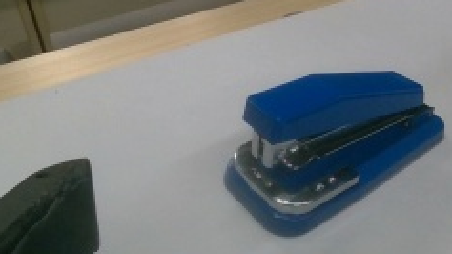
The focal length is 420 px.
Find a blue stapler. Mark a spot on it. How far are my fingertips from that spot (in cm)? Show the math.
Where the fingertips would meet: at (276, 176), depth ≈ 11.4 cm
Blue stapler: at (342, 125), depth ≈ 19.9 cm
Forward = object depth - fingertip depth = 19.9 - 11.4 = 8.5 cm
Right of the fingertips ≈ 3.9 cm
Down from the fingertips ≈ -1.9 cm
Total distance = sqrt(forward^2 + right^2 + down^2) = sqrt(8.5^2 + 3.9^2 + (-1.9)^2) = 9.5 cm
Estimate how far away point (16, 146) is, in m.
0.24
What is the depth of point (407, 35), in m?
0.36
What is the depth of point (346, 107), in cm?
19.3
